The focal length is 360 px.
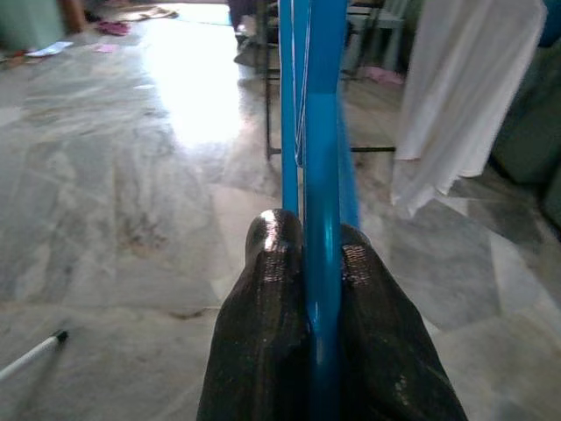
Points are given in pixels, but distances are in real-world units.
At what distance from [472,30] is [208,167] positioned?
34.58 inches

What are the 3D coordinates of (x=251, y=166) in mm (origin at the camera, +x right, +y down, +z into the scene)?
(-119, -162, 1288)

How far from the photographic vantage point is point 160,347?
0.805 m

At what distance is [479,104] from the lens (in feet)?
2.498

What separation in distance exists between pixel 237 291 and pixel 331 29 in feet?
0.166

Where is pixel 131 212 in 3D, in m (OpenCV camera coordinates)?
(-0.469, 0.005, 1.082)

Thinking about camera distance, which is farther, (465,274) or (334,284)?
(465,274)

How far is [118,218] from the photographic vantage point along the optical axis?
1.061m

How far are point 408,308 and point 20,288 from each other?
1.079m

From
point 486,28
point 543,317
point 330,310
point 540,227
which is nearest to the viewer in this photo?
point 330,310

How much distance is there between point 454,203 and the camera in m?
1.206

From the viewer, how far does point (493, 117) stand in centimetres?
76.6

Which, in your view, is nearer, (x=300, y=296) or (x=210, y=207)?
(x=300, y=296)

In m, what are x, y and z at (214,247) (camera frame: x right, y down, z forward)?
(-0.197, 0.104, 1.004)

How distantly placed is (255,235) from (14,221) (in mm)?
1229

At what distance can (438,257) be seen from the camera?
3.366 feet

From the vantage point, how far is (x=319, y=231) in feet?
0.214

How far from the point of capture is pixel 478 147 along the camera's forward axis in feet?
2.678

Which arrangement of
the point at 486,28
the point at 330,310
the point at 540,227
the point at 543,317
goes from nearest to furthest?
the point at 330,310
the point at 486,28
the point at 543,317
the point at 540,227

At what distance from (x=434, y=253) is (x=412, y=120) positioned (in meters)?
0.391

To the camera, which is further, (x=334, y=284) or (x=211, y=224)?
(x=211, y=224)

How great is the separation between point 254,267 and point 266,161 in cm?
126.0

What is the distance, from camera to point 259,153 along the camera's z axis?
1350 millimetres
